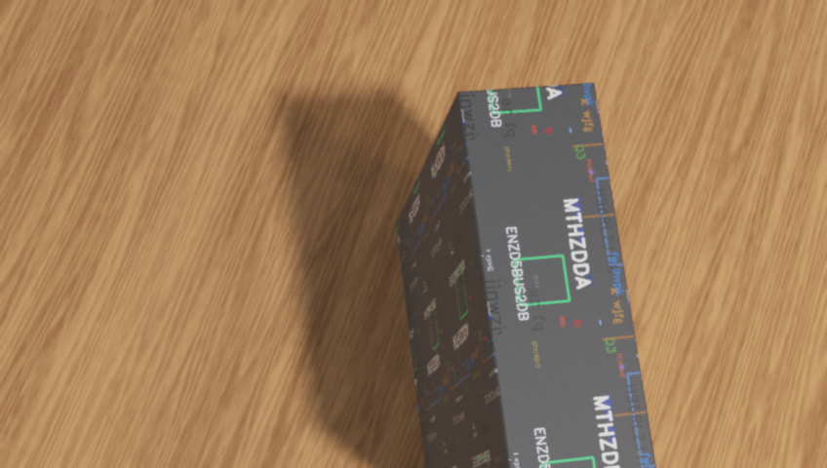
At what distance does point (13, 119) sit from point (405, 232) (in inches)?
9.13

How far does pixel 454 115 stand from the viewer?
560 millimetres

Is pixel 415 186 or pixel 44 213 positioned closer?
pixel 415 186

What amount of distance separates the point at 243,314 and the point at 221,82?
0.138 m

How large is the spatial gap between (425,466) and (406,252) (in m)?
0.119

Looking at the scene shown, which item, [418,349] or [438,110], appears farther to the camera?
[438,110]

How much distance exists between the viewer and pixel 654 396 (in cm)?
75.1

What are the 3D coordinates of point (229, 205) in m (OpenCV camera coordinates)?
(-0.105, -0.016, 0.746)

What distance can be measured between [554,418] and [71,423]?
0.304 m

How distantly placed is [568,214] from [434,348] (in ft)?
0.478

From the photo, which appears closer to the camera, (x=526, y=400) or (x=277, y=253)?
(x=526, y=400)

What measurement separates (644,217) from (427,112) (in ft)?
0.469

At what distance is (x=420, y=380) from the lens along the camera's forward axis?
2.338ft

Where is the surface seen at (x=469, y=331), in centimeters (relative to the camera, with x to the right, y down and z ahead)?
(2.4, 4.2, 56.7)

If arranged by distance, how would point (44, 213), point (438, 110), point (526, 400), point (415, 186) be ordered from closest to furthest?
point (526, 400), point (415, 186), point (44, 213), point (438, 110)

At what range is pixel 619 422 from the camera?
0.523 meters

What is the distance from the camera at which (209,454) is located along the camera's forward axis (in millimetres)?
710

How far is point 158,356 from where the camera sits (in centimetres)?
71.9

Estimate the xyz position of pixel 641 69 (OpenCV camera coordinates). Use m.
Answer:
(0.139, -0.101, 0.802)

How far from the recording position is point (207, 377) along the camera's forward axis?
720mm

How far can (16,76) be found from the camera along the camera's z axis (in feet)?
2.454

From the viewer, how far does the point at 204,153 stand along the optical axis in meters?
0.751

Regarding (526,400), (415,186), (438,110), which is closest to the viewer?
(526,400)
